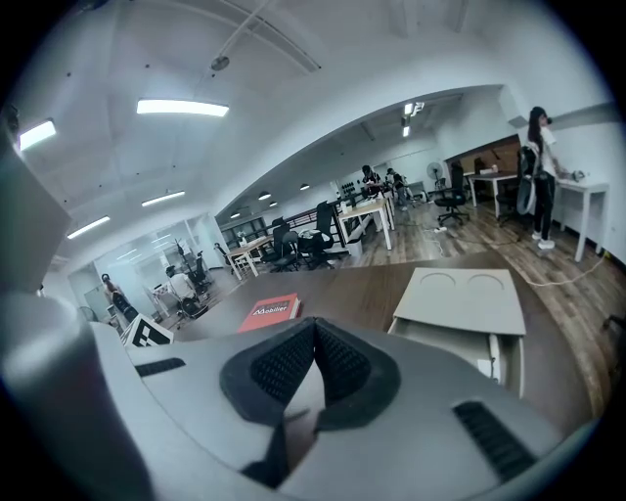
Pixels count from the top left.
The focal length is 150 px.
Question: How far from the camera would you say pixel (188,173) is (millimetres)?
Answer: 3394

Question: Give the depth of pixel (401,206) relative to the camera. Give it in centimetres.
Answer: 471.7

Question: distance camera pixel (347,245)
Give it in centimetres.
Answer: 247.8

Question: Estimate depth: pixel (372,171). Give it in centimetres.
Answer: 282.3

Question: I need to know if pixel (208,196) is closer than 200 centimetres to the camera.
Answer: no

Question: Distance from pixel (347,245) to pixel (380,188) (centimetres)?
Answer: 156.5

